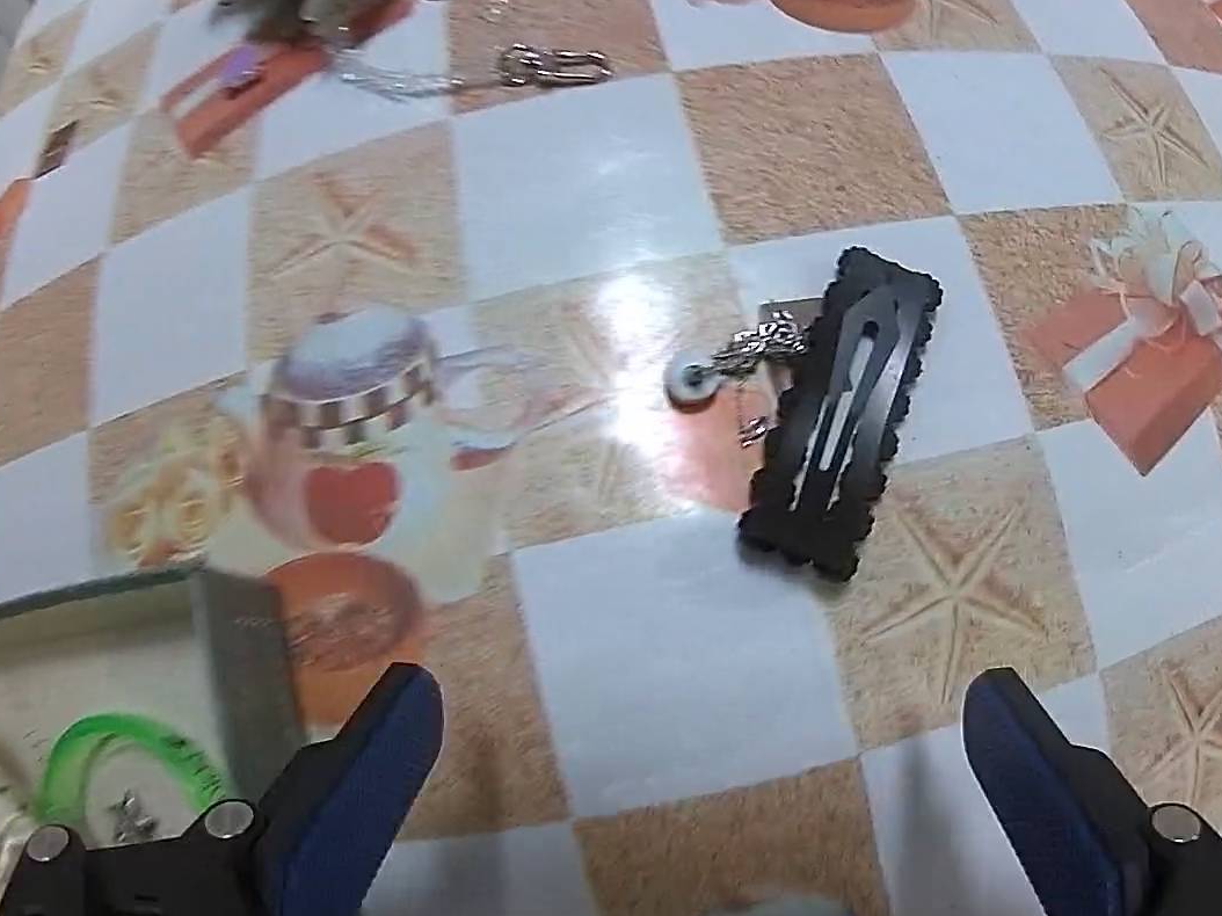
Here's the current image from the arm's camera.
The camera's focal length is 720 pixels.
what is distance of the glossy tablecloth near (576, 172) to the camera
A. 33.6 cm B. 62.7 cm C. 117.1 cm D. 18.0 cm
D
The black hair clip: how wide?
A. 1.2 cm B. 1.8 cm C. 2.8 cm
C
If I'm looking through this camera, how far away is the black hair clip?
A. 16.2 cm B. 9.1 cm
A
